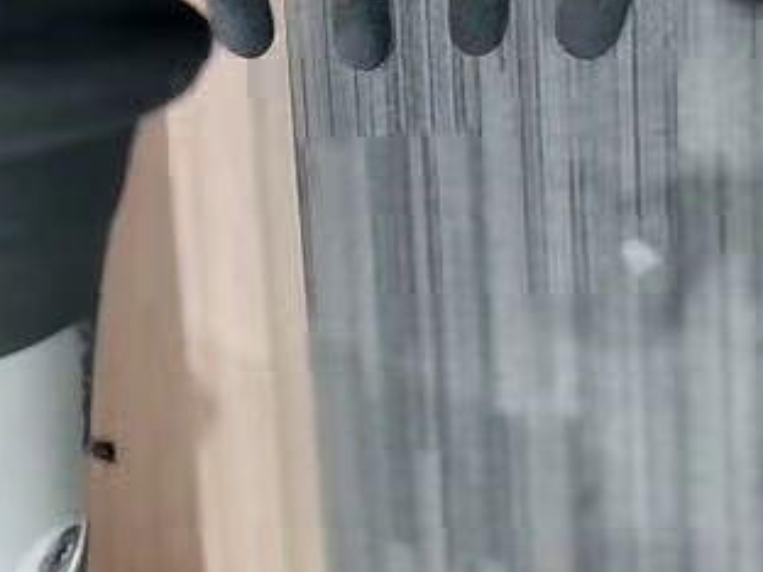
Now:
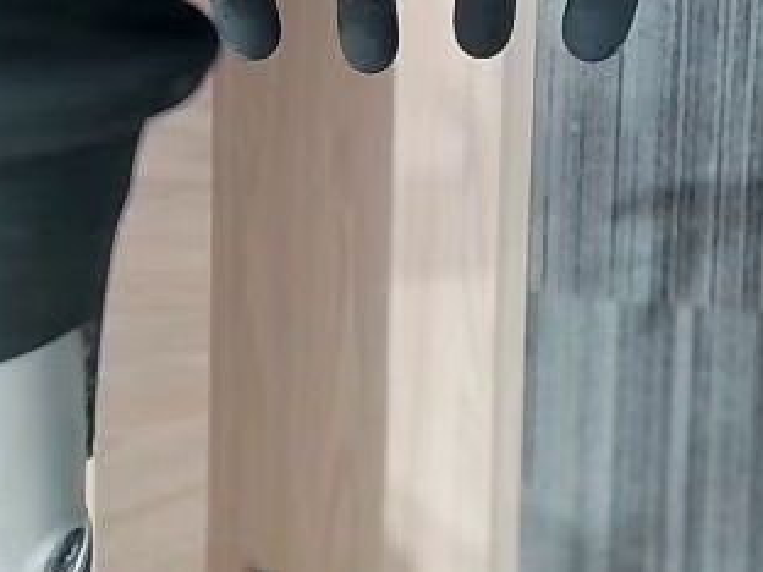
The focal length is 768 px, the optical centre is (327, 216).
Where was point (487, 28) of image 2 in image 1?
on the gripper
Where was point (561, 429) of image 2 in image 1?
[333, 263]
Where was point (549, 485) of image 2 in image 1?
[329, 315]
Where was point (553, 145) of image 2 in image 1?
[306, 13]
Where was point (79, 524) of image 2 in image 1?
on the gripper
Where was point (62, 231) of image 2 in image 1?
on the gripper
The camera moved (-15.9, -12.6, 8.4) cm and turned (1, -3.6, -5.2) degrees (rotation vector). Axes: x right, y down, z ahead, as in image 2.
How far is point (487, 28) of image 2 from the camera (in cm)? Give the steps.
Same point in image 1: it moves with the camera, so can't triangulate
Depth by eye: about 18.9 cm
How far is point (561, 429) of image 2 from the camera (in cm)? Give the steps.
Same point in image 1: (333, 263)
Lens distortion: small
With the camera's turn undone = (333, 263) rotated by (-1, 3.6, 5.2) degrees = (376, 279)
Parallax in x = 376 - 561 = -185 px
Pixels from centre = 376 - 327 = 49 px
Depth = (focal length * move right - pixels from centre * move ahead) / parallax = (768 * (-15.9) - 49 * 8.4) / (-185) = (-12211.2 - 411.6) / (-185) = -12622.8 / (-185) = 68.2 cm
